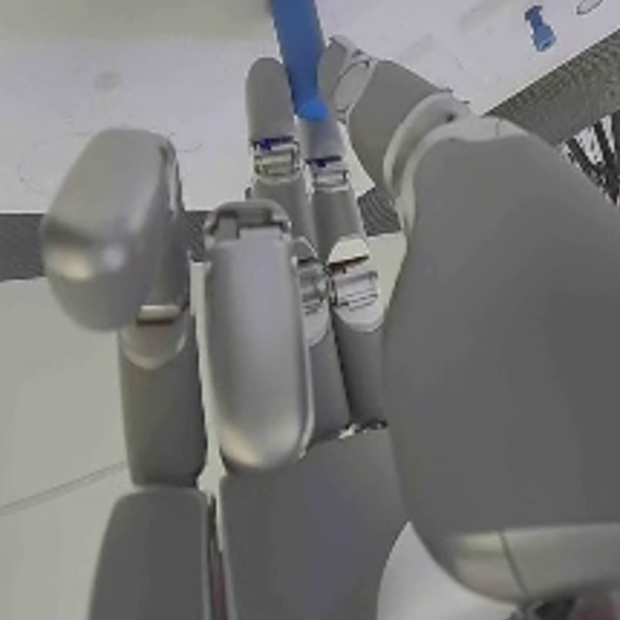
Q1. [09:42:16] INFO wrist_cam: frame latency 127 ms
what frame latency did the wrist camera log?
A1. the wrist camera logged a frame latency of 127 ms.

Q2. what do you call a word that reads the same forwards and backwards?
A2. it's called a palindrome, like 'level'.

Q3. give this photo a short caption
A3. grey robot hand reaching over a pale surface

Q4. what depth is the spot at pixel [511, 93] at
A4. 28.9 cm

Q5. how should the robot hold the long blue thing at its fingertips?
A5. keep a gentle but steady pinch between the thumb and fingers so it doesn't slip or twist.

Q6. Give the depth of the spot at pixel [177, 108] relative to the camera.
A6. 18.0 cm

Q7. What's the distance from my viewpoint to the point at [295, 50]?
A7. 11.4 cm

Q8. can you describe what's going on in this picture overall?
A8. a grey robotic hand fills most of the view, with its thumb and two fingers stretched out around the end of a long blue object. the other two fingers are curled. behind it is a whitish surface with a dark textured edge, and a little blue item lies near the top right.

